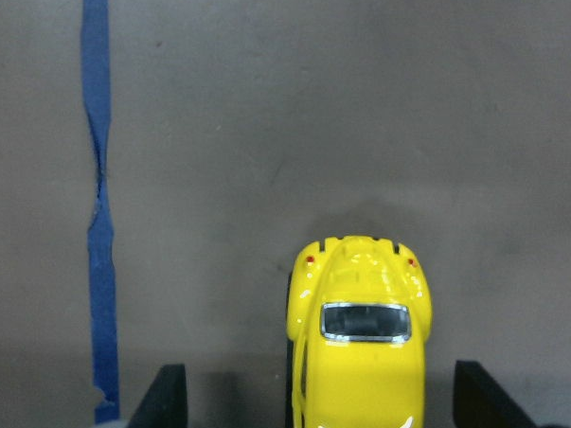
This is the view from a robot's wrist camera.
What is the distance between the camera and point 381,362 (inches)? The distance between the camera and point 381,362 comes out to 4.8 in.
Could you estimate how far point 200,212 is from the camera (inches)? The image puts point 200,212 at a depth of 6.2 in.
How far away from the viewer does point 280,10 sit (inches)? The image puts point 280,10 at a depth of 5.8 in.
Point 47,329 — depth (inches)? Judging by eye, point 47,329 is 6.6 in from the camera.
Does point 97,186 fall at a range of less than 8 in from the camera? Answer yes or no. Yes
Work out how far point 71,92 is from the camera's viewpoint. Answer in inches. Point 71,92 is at a depth of 6.1 in.
